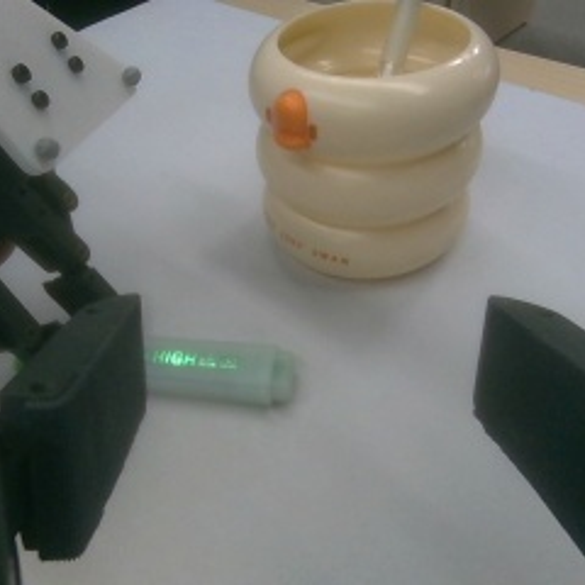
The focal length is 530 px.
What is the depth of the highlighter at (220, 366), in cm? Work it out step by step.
Physical span ≈ 2.4 cm
Endpoints: (218, 401), (223, 343)
Span in pixels = √((223 − 218)² + (401 − 343)²) = 58 px
Depth = focal length × physical span ÷ span in pixels = 530 × 2.4 ÷ 58 = 21.9 cm
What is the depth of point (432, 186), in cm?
21.7
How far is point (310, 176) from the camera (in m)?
0.220
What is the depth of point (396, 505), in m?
0.186
